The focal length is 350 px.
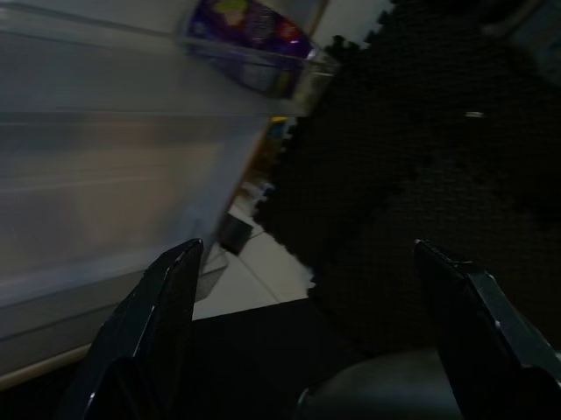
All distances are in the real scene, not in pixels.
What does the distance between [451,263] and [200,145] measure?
0.375m

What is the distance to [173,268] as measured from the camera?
0.287 feet

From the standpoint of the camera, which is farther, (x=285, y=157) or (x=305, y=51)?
(x=285, y=157)

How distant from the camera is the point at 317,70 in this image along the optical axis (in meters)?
0.356

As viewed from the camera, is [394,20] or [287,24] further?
[394,20]

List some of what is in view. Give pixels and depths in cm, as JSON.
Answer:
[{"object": "can", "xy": [249, 31], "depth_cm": 32.2}]

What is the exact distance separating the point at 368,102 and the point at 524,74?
1.248 ft

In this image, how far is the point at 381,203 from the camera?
0.945 metres

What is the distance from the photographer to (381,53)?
95.1 cm

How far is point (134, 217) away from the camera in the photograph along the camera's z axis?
1.480 ft

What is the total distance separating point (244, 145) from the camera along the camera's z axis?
0.465 metres

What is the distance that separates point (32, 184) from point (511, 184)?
38.20 inches

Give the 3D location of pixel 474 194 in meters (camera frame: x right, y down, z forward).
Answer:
(0.490, -0.041, 0.888)

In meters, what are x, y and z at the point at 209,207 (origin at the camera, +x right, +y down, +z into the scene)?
(-0.109, -0.004, 0.521)

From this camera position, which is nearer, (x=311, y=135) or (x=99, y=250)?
(x=99, y=250)

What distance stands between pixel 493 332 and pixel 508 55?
103.9 centimetres

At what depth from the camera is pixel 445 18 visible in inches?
35.37

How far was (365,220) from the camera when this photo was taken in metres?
0.958
